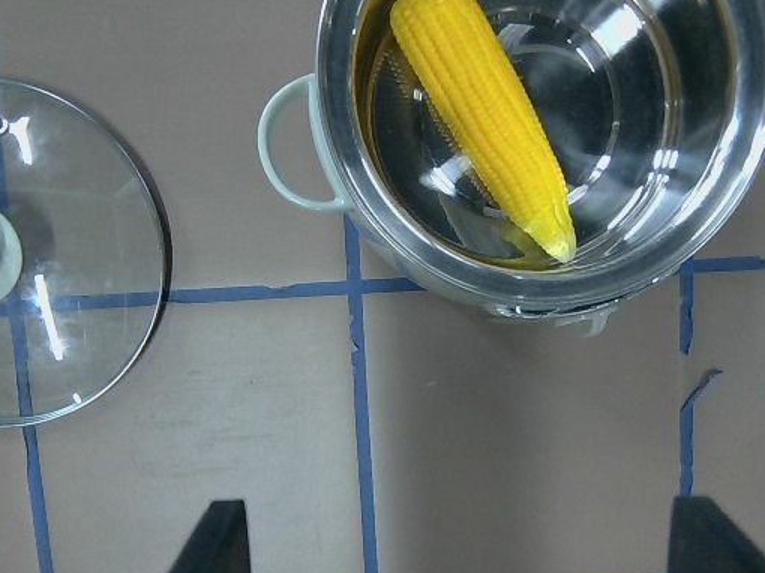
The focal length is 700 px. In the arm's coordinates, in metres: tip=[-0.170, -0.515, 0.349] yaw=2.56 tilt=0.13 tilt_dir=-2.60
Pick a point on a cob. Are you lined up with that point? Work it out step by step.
Cob: at (443, 30)
Where the gripper would land: (407, 355)
Gap right in the image ≈ 0.019 m
Gap up in the image ≈ 0.195 m
Image right, in the arm's axes = (cos(yaw), sin(yaw)) = (cos(2.56), sin(2.56)) = (-0.836, 0.549)
Image up, in the arm's axes = (-sin(yaw), cos(yaw)) = (-0.549, -0.836)
Move = gap right × image right + gap up × image up = 0.019 × (-0.836, 0.549) + 0.195 × (-0.549, -0.836) = (-0.123, -0.153) m
Goal = tip + move = (-0.170, -0.515) + (-0.123, -0.153) = (-0.293, -0.668) m
Distance to move = √((-0.123)² + (-0.153)²) = 0.196 m
Lined up (within 0.02 m)? 0.196 ≥ 0.02, so no
